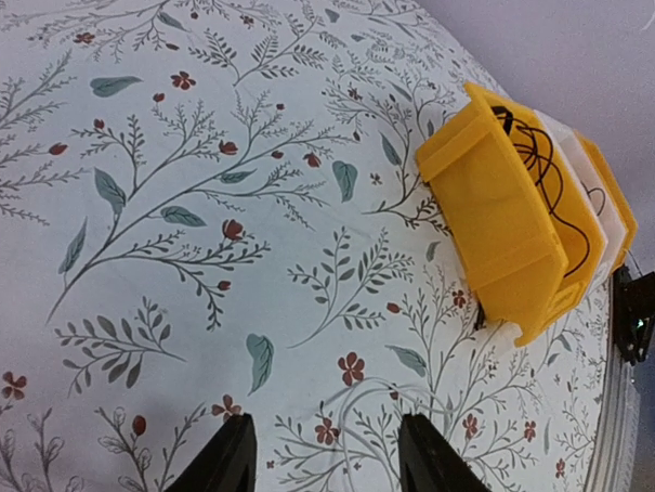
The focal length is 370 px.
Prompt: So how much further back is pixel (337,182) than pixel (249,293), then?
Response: 60 mm.

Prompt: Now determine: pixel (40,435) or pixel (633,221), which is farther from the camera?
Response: Pixel (633,221).

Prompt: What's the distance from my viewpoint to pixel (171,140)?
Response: 187 mm.

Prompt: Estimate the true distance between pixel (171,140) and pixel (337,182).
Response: 106 mm.

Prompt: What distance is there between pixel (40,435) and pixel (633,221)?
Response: 618 mm.

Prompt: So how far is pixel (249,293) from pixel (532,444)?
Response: 239 mm.

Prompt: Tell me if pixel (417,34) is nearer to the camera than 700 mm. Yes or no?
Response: Yes.

